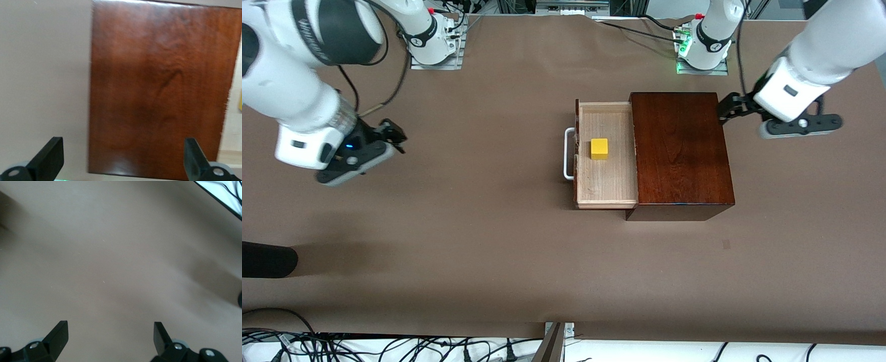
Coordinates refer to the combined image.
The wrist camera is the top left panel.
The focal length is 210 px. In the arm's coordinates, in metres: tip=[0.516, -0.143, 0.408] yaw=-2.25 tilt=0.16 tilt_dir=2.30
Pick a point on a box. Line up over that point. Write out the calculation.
Box: pixel (162, 86)
Going straight down, the gripper lands at: (134, 73)
Error right in the picture ~ 0.050 m
Error up in the picture ~ -0.025 m
Picture right, in the arm's axes = (cos(yaw), sin(yaw)) = (cos(-2.25), sin(-2.25)) = (-0.628, -0.778)
Picture up, in the arm's axes = (-sin(yaw), cos(yaw)) = (0.778, -0.628)
Move = error right * picture right + error up * picture up = 0.050 * (-0.628, -0.778) + (-0.025) * (0.778, -0.628) = (-0.051, -0.023) m
Goal = tip + move = (0.516, -0.143) + (-0.051, -0.023) = (0.465, -0.166) m
Distance to move = sqrt((-0.051)**2 + (-0.023)**2) = 0.056 m
Lined up before the move (within 0.02 m)? 0.056 >= 0.02, so no
